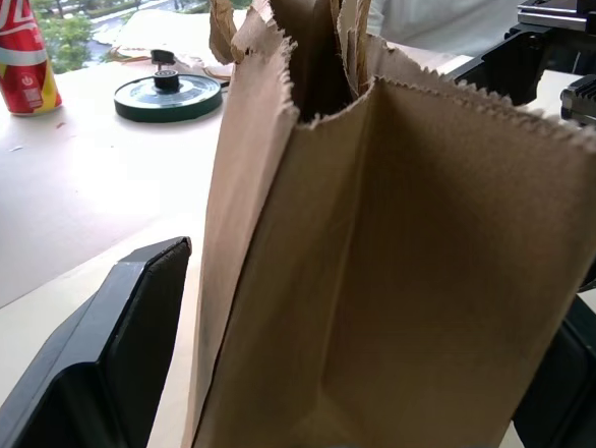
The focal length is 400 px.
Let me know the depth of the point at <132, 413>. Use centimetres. 6.6
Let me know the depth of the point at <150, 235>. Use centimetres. 26.4
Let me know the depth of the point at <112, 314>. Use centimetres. 6.5
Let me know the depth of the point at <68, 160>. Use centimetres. 35.7
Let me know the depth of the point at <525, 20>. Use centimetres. 14.3
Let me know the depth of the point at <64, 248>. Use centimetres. 25.2
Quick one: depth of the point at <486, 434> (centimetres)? 6.8
